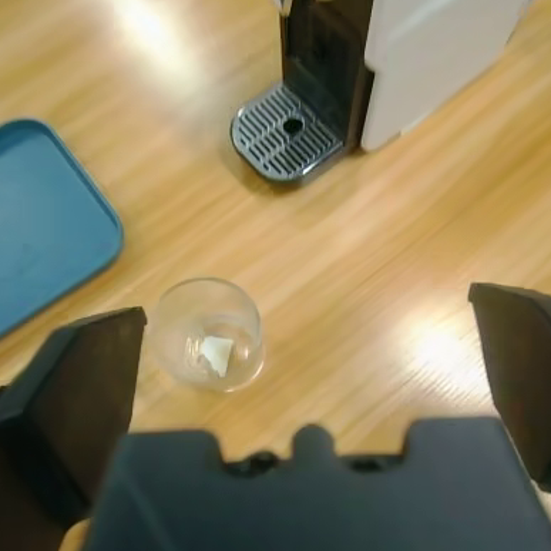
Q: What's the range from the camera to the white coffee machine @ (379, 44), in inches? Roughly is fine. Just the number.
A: 11
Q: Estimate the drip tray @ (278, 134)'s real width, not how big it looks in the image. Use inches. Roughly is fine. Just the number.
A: 3
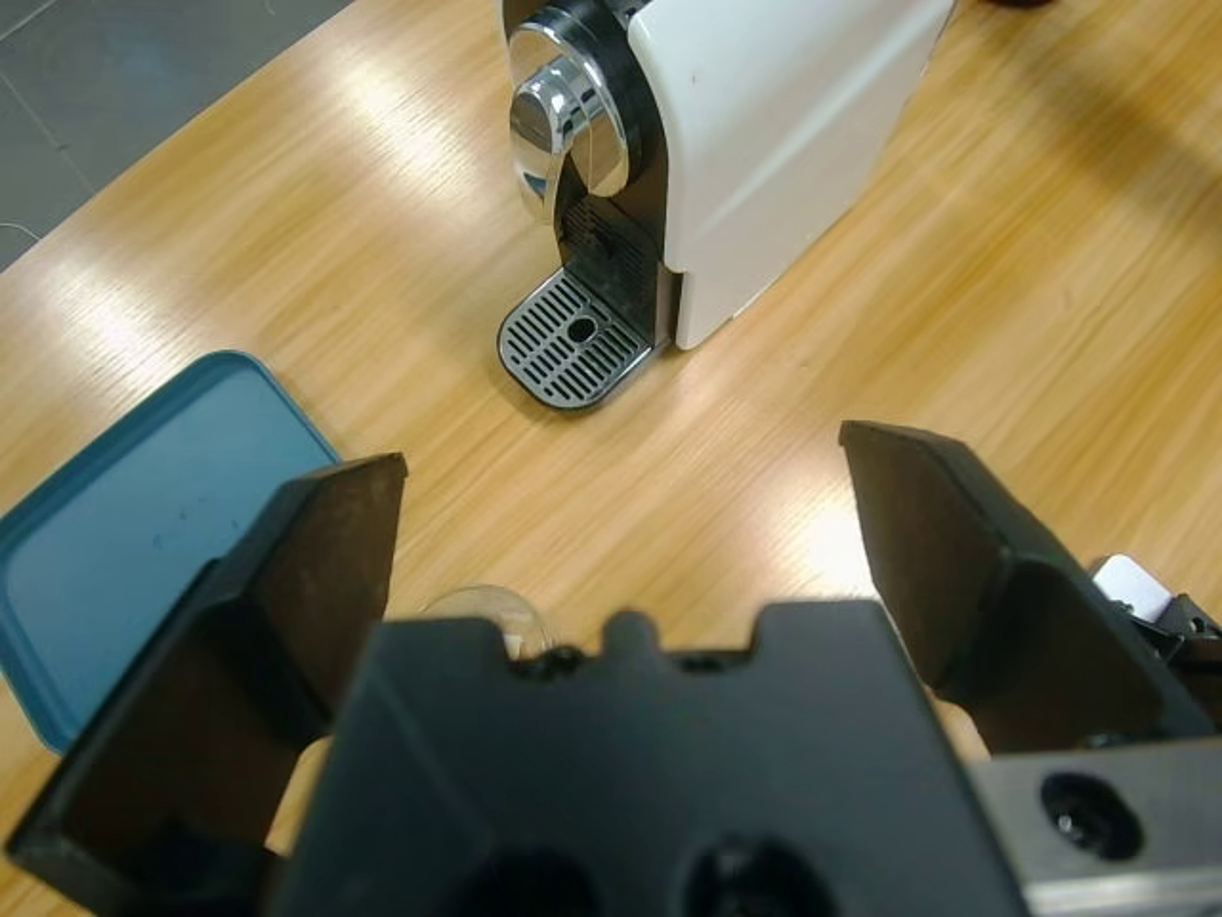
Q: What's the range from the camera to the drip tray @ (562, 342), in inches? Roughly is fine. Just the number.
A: 14
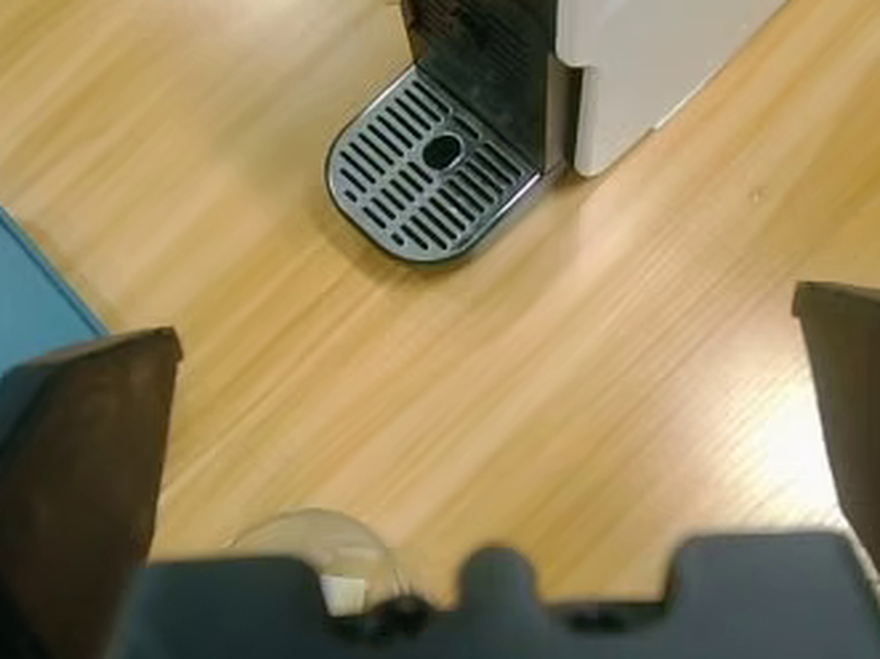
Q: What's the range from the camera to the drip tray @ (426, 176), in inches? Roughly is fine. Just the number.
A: 14
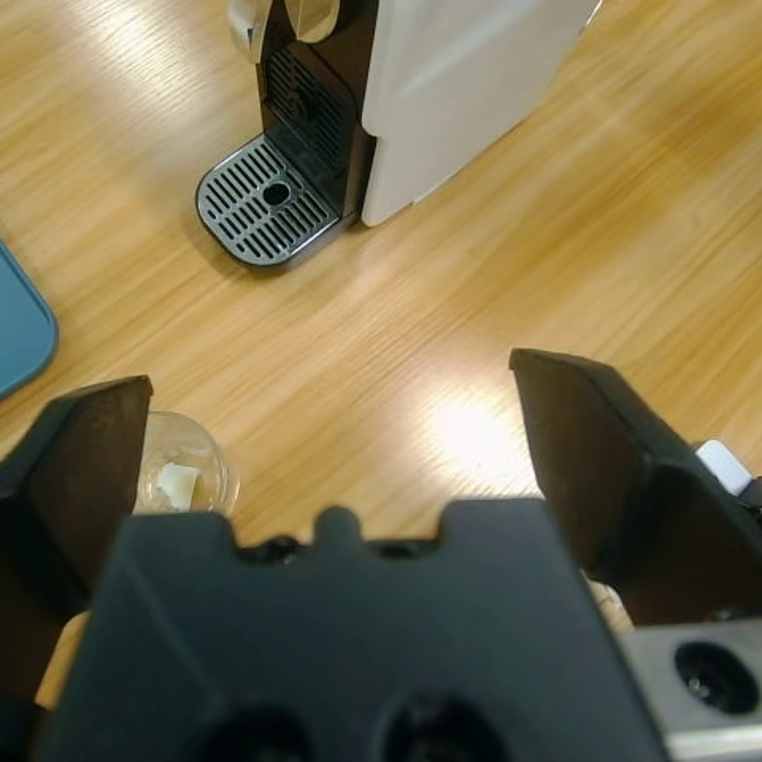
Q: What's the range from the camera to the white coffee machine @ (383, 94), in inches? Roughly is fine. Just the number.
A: 9
